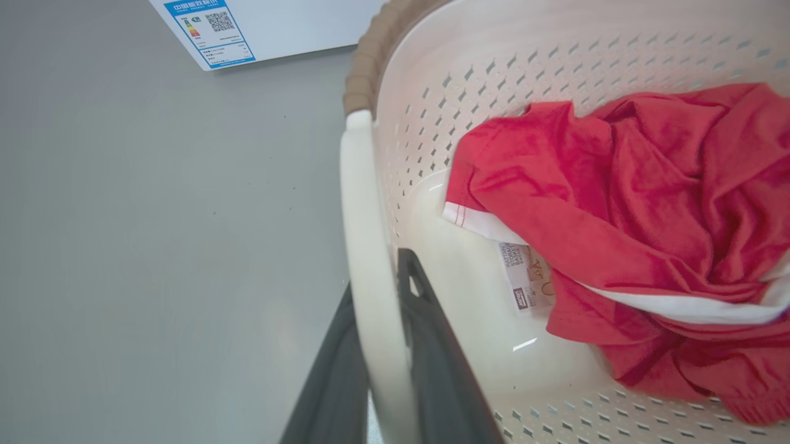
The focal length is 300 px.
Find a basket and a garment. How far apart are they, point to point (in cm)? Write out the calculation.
Basket: pixel (459, 59), depth ≈ 14.6 cm
Garment: pixel (637, 189), depth ≈ 18.6 cm
Difference in the image plane ≈ 13.4 cm
Depth difference = 18.6 - 14.6 = 4.0 cm
Distance = √(difference in the image plane² + depth difference²) = √(13.4² + 4.0²) = 14.0 cm
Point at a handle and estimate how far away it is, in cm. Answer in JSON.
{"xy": [374, 47], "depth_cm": 10.1}
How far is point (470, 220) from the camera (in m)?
0.230
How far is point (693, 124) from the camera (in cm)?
17.5
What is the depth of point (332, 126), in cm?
25.3
